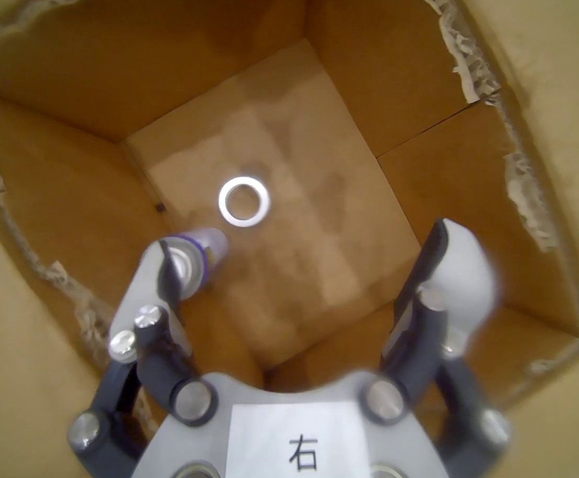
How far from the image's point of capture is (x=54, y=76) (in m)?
0.15

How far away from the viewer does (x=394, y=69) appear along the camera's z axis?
15.4cm

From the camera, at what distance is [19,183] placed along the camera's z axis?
0.424 ft

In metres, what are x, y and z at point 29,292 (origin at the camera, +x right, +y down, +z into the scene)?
(-0.119, 0.025, 0.112)

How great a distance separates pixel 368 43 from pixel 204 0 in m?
0.11

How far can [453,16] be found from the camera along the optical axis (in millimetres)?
103

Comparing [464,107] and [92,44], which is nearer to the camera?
[464,107]

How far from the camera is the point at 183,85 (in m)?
0.23

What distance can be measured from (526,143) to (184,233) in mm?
241

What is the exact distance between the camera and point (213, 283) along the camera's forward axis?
0.887ft

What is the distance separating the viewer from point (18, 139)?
141mm

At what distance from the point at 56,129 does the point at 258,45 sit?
0.18 metres

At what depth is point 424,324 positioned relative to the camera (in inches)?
2.71

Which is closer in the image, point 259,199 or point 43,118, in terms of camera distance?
point 43,118

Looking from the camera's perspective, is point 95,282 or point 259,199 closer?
point 95,282

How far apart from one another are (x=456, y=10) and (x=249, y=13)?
154mm

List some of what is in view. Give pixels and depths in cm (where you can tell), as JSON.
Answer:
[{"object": "ring", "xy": [223, 203]}, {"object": "box", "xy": [386, 41], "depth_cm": 14.5}, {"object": "small bottle", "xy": [203, 253]}]

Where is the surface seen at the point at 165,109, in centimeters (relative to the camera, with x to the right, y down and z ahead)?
(-12.3, -12.7, 24.3)
